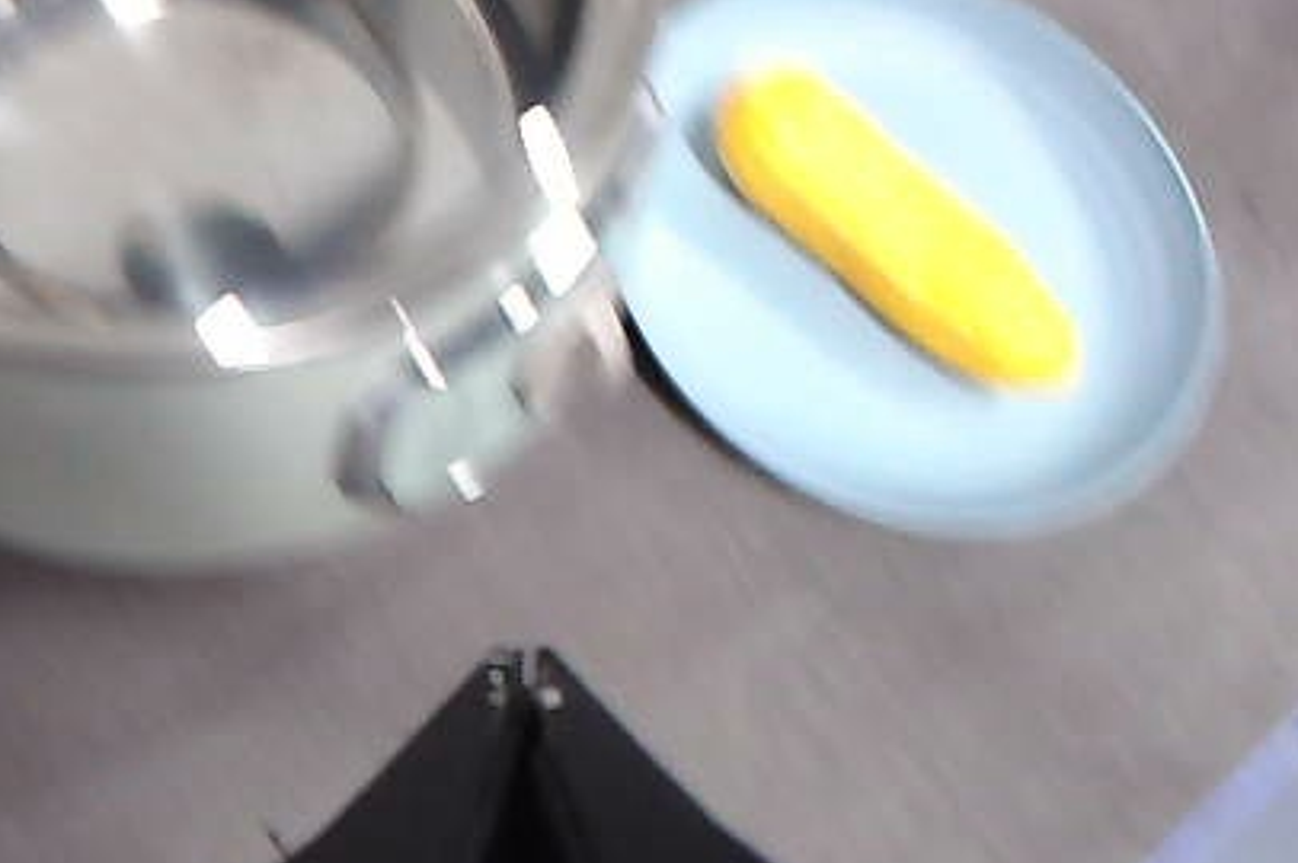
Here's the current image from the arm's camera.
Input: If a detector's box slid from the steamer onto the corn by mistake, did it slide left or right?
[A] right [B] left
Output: [A] right
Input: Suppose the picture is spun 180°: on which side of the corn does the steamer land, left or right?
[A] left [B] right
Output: [B] right
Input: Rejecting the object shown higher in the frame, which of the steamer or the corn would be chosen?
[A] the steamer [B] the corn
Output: [A] the steamer
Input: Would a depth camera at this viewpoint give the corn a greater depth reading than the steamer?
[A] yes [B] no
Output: [A] yes
